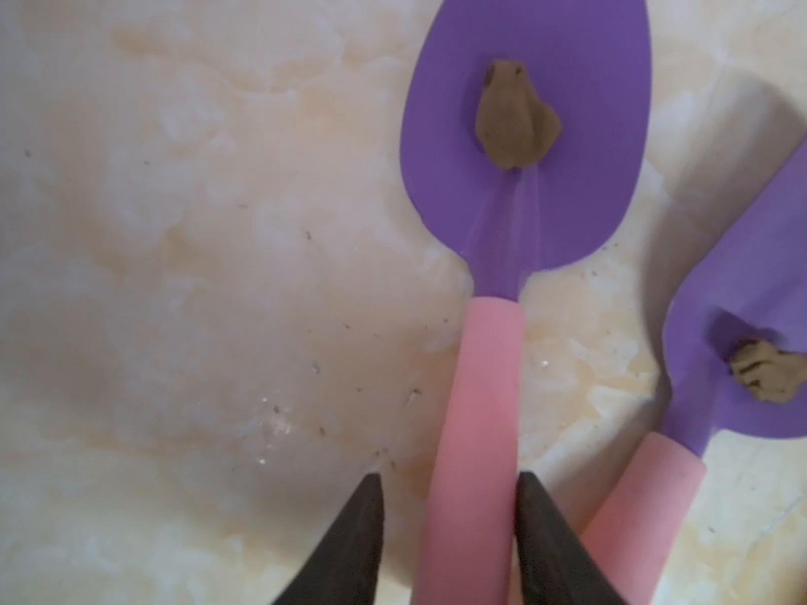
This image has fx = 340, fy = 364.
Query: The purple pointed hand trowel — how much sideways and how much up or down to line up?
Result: Right 1.7 inches, up 3.1 inches.
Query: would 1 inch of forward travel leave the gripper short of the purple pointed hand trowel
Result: Yes.
